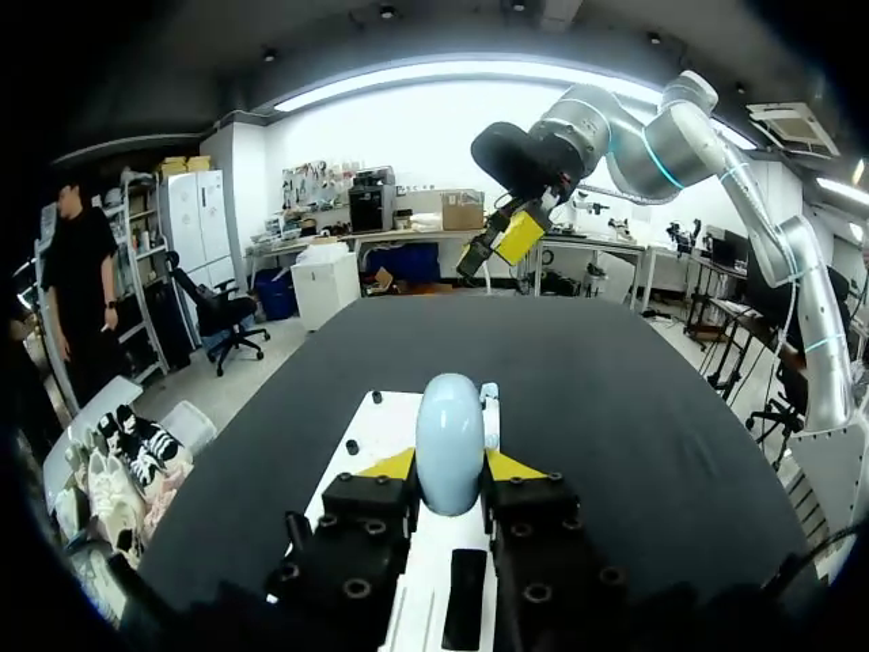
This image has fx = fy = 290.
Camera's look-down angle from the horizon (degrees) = 24
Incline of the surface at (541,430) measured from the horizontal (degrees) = 0
